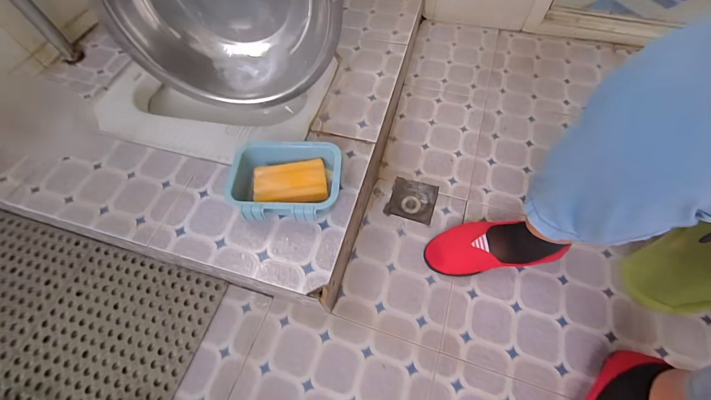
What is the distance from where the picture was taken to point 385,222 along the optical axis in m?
0.623

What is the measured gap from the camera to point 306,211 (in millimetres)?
460

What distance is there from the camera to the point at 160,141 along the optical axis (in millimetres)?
604

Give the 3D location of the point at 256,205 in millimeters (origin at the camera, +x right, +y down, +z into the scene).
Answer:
(-148, 8, 462)

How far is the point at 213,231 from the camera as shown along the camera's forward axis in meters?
0.501

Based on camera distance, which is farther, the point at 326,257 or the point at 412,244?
the point at 412,244

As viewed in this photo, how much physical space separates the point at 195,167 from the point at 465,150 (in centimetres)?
56.1

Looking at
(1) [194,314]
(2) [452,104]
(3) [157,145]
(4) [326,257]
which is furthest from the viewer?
(2) [452,104]

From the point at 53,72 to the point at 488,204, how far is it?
997 millimetres

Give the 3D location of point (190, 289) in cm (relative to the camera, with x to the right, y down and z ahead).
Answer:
(-29.5, 16.0, 55.1)

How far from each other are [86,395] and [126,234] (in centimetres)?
24.7

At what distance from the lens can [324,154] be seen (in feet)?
1.720

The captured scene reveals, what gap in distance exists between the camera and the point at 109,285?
55.7cm

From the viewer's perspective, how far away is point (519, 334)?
0.519 metres

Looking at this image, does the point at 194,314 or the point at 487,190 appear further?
the point at 487,190

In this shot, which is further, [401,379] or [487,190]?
[487,190]

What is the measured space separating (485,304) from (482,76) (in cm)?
58.1

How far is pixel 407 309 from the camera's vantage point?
54.2cm

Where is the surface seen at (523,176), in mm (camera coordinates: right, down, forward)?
(362, -51, 662)

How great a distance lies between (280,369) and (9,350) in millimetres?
439

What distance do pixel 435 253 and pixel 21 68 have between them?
94.8 centimetres

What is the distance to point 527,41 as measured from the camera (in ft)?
2.799

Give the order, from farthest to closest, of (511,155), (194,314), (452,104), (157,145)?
(452,104)
(511,155)
(157,145)
(194,314)
